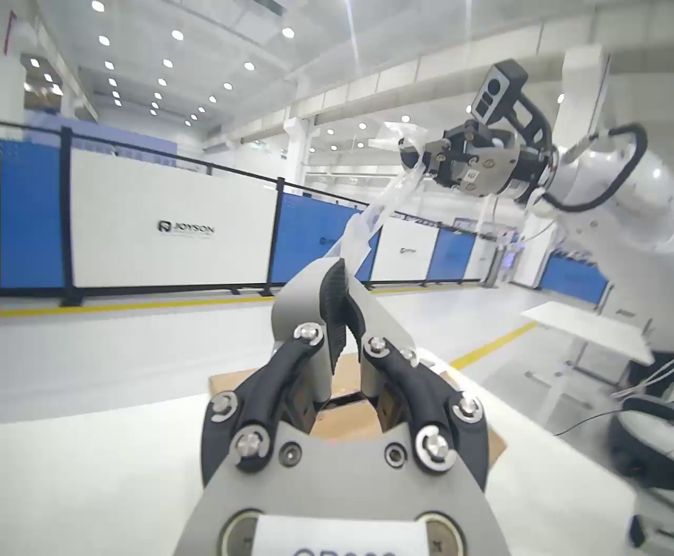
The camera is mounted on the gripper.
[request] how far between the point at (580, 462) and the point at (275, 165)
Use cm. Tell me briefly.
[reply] Around 685 cm, point to point.
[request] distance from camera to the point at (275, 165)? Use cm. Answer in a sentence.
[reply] I'd say 614 cm.
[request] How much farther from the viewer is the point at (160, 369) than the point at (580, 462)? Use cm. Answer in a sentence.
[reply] Depth difference is 82 cm.
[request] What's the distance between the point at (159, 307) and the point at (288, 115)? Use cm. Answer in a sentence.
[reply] That's roughly 571 cm.
